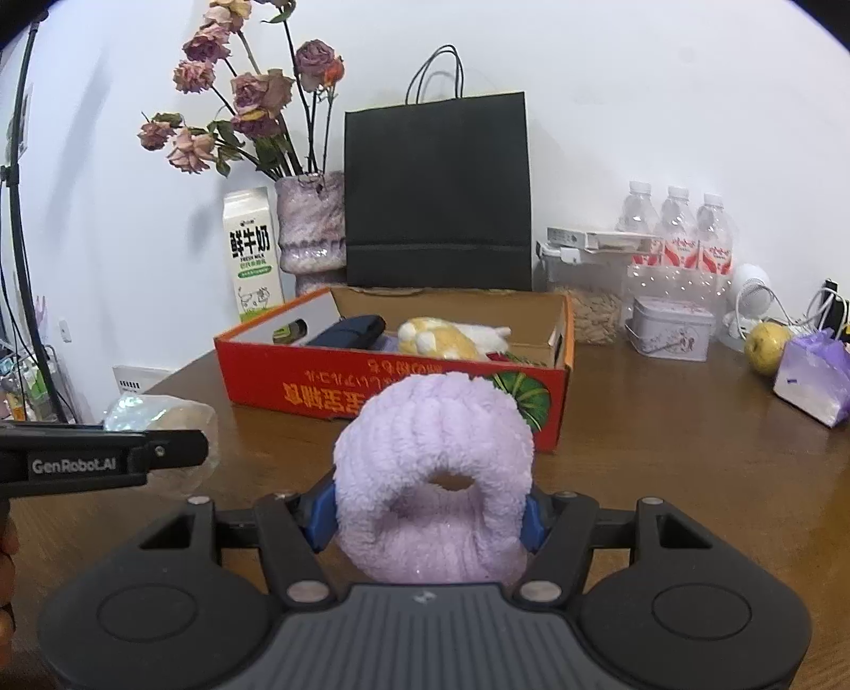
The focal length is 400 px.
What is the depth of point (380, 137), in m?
0.45
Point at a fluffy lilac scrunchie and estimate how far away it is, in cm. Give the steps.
Location: (408, 530)
Endpoints: (334, 478), (530, 478)
Size in pixels = 530 − 334 = 196 px
Actual size ≈ 5.6 cm
Depth = focal length × actual size ÷ size in pixels = 400 × 5.6 ÷ 196 = 11.4 cm
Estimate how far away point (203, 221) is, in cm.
68.6
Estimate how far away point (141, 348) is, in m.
0.90
